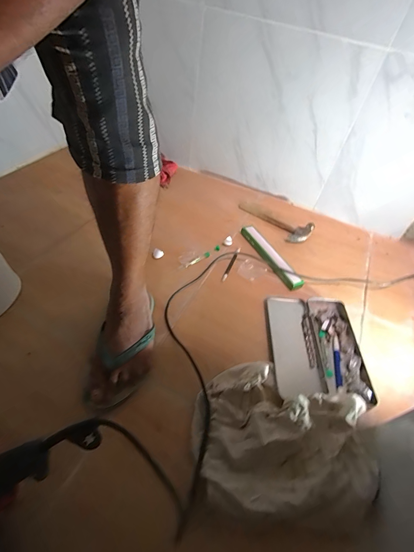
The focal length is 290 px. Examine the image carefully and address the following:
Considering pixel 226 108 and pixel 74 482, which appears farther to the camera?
pixel 226 108

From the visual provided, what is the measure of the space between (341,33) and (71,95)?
75.1 cm

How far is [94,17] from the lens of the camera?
27.0 centimetres

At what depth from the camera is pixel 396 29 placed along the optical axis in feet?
2.233

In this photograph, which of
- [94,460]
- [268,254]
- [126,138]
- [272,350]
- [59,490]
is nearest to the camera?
[126,138]

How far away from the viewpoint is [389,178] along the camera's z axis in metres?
0.887

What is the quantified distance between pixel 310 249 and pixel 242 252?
231mm

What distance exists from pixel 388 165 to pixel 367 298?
1.339 feet

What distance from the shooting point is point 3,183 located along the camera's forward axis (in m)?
0.969

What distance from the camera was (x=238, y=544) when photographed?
1.571 feet

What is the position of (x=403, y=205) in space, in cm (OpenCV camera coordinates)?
(61.4, -22.0, 91.2)

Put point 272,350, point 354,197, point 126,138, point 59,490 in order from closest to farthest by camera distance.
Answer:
point 126,138, point 59,490, point 272,350, point 354,197

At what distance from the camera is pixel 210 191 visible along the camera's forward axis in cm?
109.0

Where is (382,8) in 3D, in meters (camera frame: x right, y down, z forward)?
(0.403, -0.615, 0.672)

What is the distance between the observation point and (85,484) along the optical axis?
0.426m

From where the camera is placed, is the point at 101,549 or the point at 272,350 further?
the point at 272,350

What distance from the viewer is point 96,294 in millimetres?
699

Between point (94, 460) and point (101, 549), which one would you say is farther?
point (94, 460)

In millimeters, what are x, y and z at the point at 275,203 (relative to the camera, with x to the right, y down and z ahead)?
(252, -268, 1073)

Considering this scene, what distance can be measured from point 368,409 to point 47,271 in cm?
76.9

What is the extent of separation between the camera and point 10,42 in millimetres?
241

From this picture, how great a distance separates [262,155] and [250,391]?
781 millimetres

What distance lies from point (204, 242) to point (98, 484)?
24.20 inches
